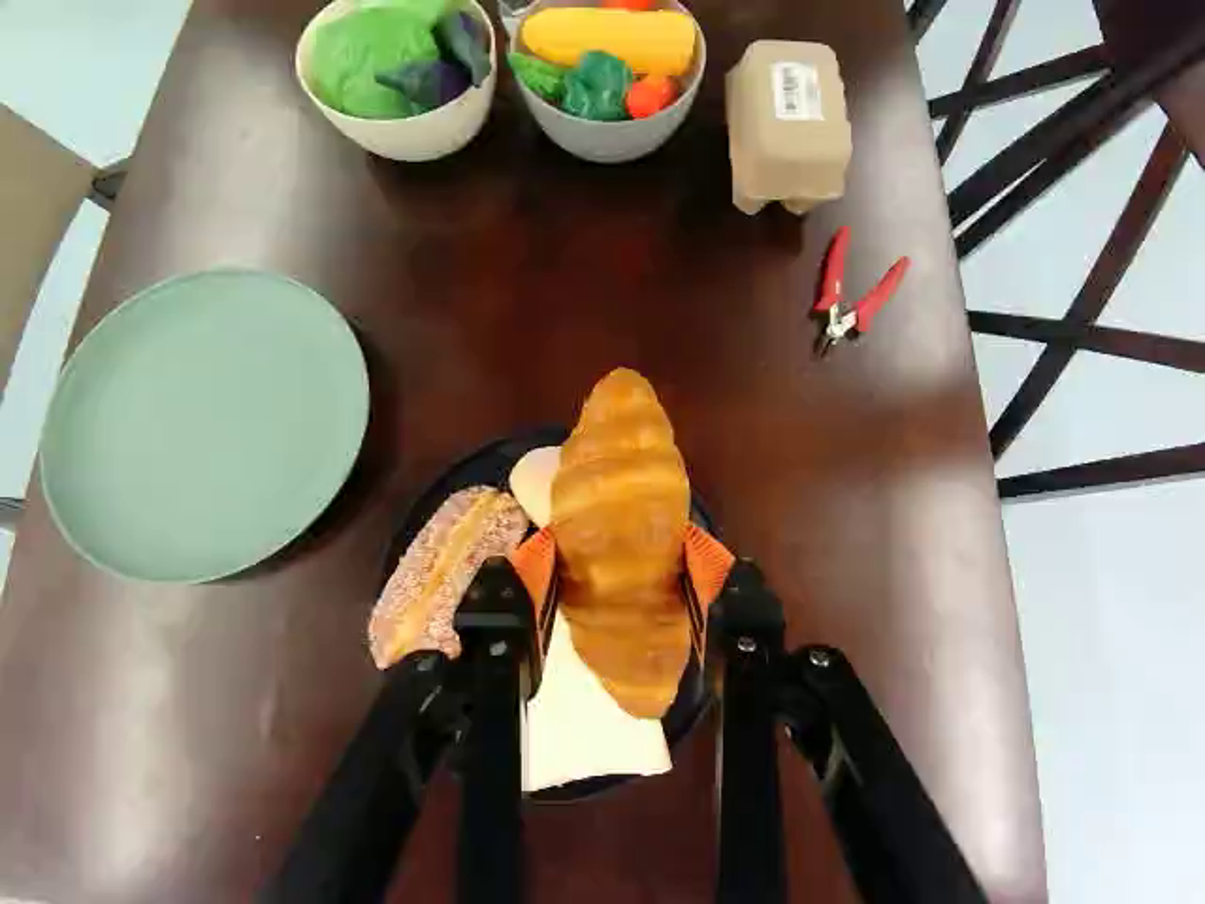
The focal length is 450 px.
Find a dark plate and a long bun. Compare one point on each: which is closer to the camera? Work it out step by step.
Dark plate: at (492, 458), depth ≈ 35.6 cm
Long bun: at (424, 594), depth ≈ 28.3 cm
Depths: 28.3 < 35.6
Answer: long bun
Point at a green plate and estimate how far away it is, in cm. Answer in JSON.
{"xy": [204, 426], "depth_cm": 35.4}
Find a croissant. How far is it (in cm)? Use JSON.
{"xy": [626, 473], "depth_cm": 17.2}
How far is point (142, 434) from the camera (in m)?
0.353
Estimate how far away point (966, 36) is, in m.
1.401
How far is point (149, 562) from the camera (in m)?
0.329
